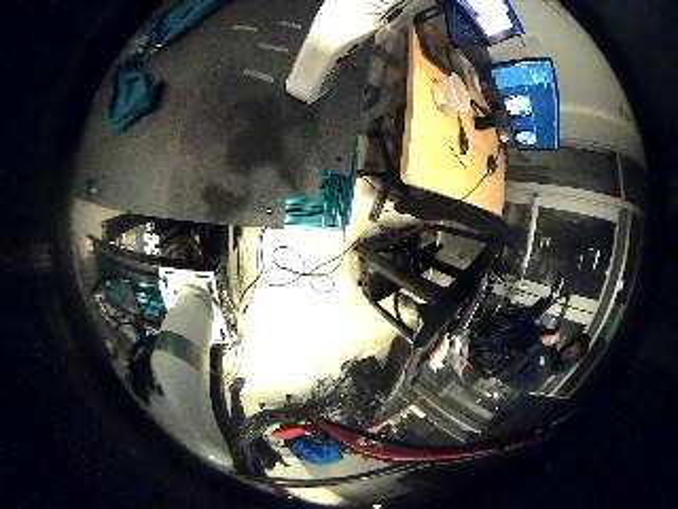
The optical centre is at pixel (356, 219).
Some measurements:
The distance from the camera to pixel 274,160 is 0.19 m.
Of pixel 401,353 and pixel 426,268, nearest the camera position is pixel 426,268.
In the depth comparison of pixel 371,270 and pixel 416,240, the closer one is pixel 371,270.
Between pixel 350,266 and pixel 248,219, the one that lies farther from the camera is pixel 350,266.
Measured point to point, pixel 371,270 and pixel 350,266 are 0.30 m apart.
